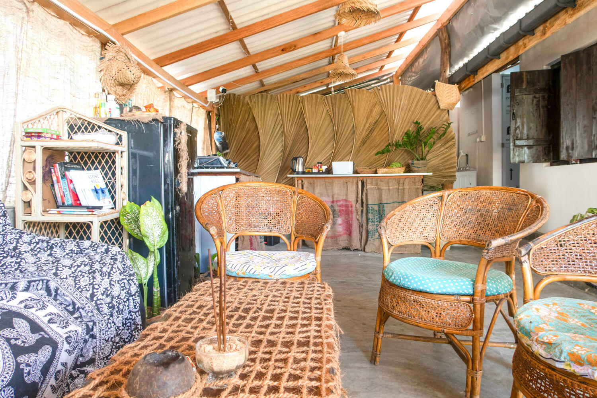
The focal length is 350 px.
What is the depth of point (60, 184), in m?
2.143
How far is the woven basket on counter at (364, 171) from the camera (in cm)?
487.5
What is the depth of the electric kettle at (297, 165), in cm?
517.2
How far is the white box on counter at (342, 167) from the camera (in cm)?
485.5
